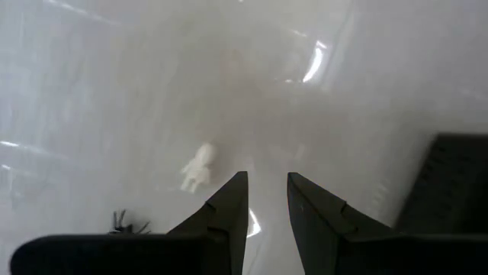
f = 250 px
Query: Where does the black spider @ (x=126, y=224) sit, left or right, with respect to the gripper?
Result: Left.
Query: How far forward along the tool axis does the black spider @ (x=126, y=224) sit relative to the gripper's fingertips, in cm?
Result: 5.3 centimeters.
